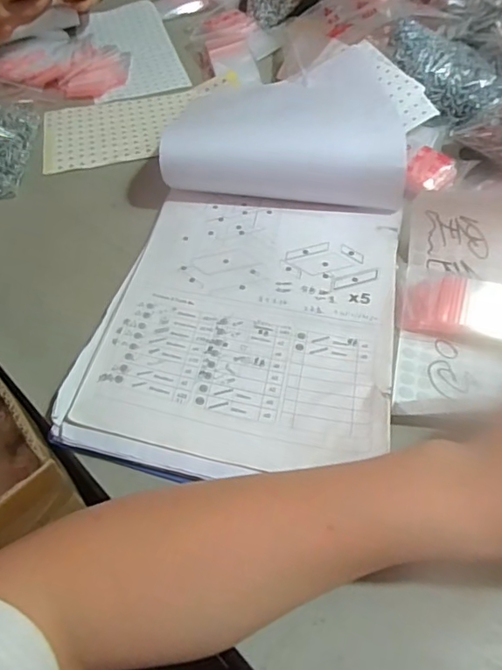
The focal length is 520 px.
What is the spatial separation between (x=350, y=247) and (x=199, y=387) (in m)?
0.180

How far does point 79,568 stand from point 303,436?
0.511 ft

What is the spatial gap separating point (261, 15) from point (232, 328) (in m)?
0.508

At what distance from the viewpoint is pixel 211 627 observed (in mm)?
274

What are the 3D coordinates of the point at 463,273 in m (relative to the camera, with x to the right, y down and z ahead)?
(0.171, -0.052, 0.441)

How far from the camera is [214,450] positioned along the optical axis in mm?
345

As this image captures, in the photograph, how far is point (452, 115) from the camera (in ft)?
1.753

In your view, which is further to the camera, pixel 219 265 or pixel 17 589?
pixel 219 265

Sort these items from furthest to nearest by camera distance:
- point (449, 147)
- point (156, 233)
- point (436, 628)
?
1. point (449, 147)
2. point (156, 233)
3. point (436, 628)

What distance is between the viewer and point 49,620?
26.0 centimetres

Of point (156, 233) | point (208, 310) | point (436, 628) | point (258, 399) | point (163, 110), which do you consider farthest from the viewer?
point (163, 110)

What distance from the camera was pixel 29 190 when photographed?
0.497m

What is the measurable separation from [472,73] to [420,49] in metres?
0.059

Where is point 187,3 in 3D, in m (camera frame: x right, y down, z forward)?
(-0.089, -0.470, 0.687)

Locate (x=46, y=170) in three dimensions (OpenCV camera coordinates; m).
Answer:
(-0.214, -0.173, 0.512)

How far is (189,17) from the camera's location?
2.266 feet

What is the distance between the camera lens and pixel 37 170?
51.0cm

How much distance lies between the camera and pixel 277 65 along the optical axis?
63.1cm

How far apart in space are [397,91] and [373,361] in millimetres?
298

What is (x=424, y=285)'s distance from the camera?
0.423 metres

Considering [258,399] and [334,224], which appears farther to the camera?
[334,224]

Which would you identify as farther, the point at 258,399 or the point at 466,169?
the point at 466,169

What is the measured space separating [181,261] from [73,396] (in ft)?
0.476
